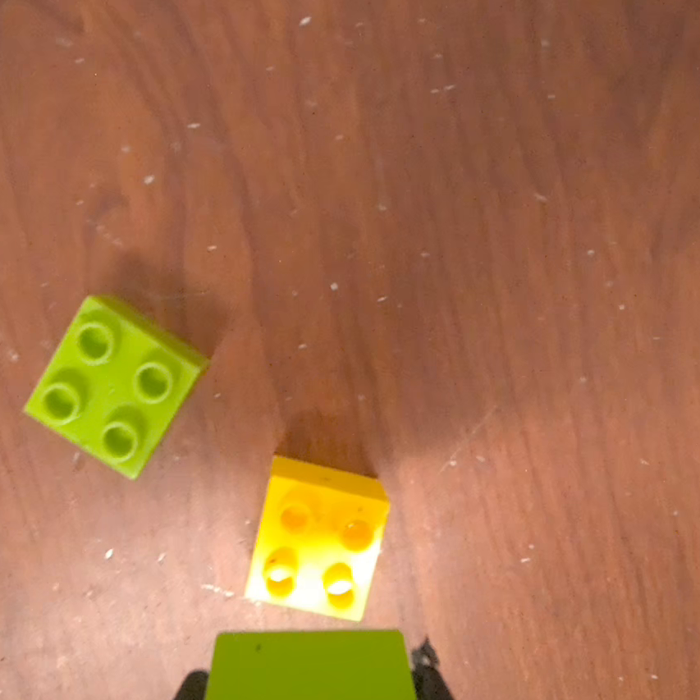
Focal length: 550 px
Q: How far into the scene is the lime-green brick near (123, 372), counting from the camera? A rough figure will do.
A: About 5 in
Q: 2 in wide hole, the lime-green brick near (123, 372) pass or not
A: Yes
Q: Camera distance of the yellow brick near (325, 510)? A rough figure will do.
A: About 6 in
